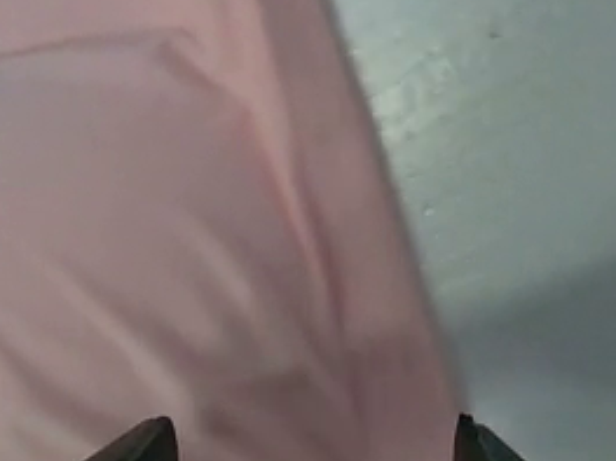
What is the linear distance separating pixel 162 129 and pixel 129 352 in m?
0.046

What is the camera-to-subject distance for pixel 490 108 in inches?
6.22

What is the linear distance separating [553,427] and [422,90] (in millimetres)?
64

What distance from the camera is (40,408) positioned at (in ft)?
0.666

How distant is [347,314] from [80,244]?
6.0cm

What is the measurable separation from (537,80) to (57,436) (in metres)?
0.126

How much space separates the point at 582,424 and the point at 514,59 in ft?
0.211

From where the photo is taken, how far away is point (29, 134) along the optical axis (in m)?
0.196

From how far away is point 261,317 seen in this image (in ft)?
0.587

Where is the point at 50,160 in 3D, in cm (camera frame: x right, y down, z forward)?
(-5.3, -1.4, 19.4)

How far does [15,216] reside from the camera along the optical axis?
20.0 cm

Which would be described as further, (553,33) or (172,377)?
(172,377)

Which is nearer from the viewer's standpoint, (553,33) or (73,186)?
(553,33)

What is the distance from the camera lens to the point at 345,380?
0.176 m

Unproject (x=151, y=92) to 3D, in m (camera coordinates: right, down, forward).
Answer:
(-0.030, -0.026, 0.183)

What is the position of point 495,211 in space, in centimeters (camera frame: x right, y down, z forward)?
(3.3, -0.3, 16.0)

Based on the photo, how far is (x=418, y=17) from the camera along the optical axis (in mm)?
161

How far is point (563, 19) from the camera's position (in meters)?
0.151

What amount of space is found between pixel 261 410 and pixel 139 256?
0.131 feet

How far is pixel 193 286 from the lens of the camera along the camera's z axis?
184 mm
